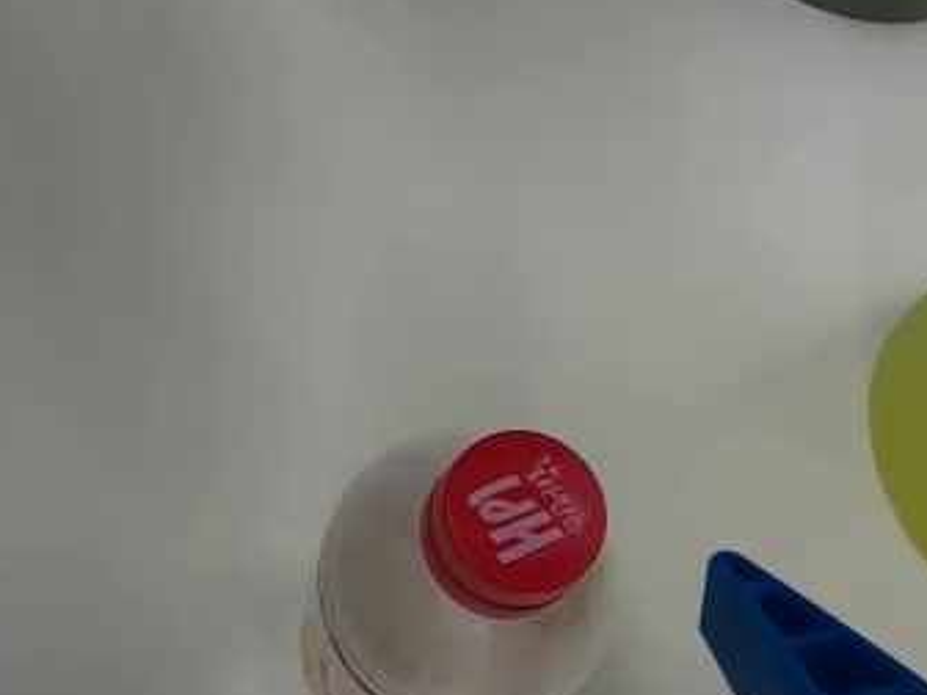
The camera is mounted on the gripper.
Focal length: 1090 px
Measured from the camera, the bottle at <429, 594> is 9 in away.
